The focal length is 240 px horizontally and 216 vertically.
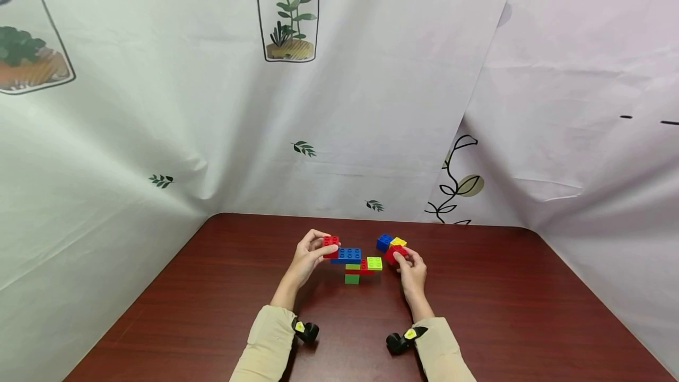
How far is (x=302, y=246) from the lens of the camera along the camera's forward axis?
1.612 feet

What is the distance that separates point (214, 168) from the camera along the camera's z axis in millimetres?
646

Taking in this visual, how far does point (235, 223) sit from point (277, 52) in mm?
539

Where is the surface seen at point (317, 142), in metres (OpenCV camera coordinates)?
(-0.067, -0.134, 0.603)

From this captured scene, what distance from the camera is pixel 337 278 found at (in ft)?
1.873

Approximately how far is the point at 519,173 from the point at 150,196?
81.8 cm

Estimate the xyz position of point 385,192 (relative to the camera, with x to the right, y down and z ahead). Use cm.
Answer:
(11.6, 0.4, 69.8)

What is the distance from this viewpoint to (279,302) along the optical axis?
0.424m

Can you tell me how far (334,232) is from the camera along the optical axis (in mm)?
697

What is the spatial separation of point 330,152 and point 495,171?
42.2 cm

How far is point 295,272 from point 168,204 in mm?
351

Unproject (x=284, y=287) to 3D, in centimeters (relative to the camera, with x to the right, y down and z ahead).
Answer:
(-10.8, 19.1, 43.8)

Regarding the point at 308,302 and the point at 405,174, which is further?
the point at 405,174

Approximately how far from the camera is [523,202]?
63.5 centimetres

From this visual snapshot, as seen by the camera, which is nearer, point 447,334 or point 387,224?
point 447,334

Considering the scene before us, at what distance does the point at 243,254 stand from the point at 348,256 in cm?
29.6

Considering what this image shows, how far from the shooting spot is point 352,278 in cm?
54.5

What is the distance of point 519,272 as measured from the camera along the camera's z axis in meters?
0.589

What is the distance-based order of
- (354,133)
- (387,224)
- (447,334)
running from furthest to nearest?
(387,224), (354,133), (447,334)

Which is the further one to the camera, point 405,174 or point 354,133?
point 405,174

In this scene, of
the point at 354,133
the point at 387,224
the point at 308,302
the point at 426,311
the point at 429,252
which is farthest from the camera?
the point at 387,224

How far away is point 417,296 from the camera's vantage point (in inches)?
18.73

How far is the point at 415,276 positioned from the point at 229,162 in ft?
1.804
